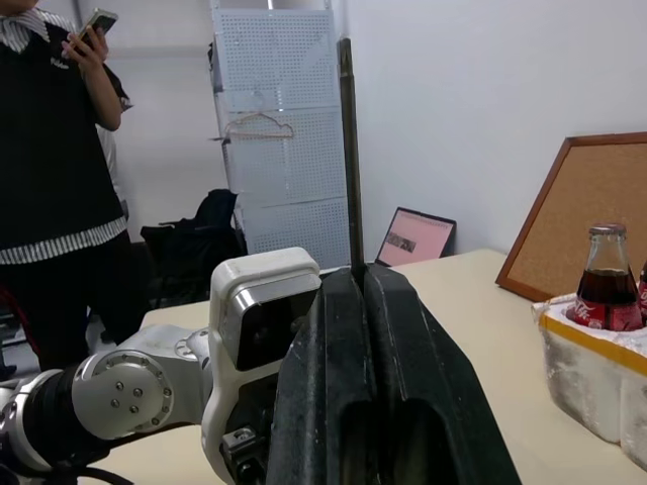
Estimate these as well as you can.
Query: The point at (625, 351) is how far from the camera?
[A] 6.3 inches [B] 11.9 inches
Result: [B] 11.9 inches
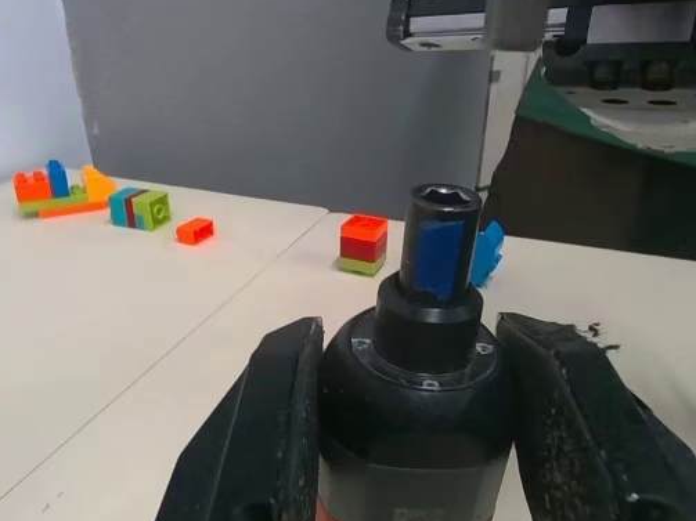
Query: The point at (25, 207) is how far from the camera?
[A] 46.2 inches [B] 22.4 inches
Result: [B] 22.4 inches
